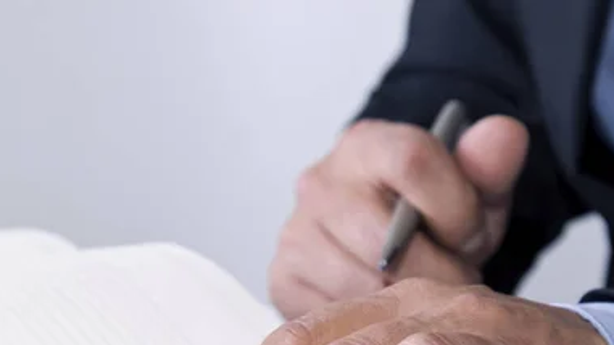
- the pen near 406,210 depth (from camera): 0.91 m
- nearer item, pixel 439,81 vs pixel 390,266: pixel 390,266
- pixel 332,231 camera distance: 0.94 m
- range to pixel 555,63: 1.01 m
